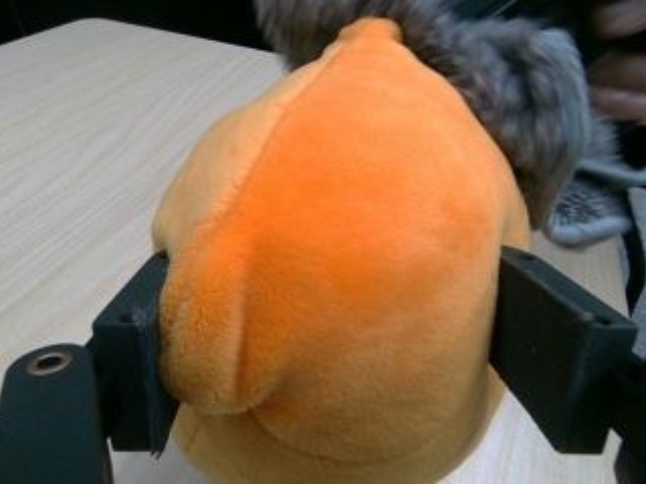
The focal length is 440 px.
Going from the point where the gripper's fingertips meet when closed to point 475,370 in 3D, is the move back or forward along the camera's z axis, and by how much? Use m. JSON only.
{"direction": "back", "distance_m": 0.028}

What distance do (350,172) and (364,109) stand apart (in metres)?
0.014

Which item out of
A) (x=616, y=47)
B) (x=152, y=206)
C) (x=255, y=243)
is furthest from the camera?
(x=152, y=206)

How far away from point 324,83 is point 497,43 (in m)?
0.070

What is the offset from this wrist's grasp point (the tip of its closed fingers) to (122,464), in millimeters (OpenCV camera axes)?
(-79, 76, 46)

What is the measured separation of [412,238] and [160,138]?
31.0 centimetres

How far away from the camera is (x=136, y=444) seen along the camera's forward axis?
0.072 meters

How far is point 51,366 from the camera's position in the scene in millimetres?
63

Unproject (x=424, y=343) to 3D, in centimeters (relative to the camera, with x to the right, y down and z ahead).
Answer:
(1.7, 1.8, 7.6)

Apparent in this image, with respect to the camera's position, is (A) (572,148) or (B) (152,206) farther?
(B) (152,206)

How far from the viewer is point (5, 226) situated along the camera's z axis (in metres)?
0.249

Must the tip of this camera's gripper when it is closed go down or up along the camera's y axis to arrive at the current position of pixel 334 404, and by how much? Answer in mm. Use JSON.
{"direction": "down", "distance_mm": 20}

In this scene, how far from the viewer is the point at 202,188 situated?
0.079m

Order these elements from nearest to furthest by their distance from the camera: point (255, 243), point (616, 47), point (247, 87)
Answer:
point (255, 243)
point (616, 47)
point (247, 87)

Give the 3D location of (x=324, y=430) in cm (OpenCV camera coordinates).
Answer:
(0.0, 3.3, 7.7)

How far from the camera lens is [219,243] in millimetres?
72

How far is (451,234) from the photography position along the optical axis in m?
0.076

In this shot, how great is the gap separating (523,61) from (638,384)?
93 millimetres

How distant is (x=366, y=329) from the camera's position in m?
0.073

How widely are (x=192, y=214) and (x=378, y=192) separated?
0.033 meters

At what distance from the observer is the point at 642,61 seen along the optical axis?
0.604 ft

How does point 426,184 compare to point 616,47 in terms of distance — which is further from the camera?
point 616,47

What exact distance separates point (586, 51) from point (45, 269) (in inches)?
10.75

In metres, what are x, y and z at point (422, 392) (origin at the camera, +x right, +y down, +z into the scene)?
(0.017, 0.026, 0.078)

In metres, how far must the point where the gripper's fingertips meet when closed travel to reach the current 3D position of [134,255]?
0.168

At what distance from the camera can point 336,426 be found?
0.077 metres

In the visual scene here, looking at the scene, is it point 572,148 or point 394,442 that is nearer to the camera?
point 394,442
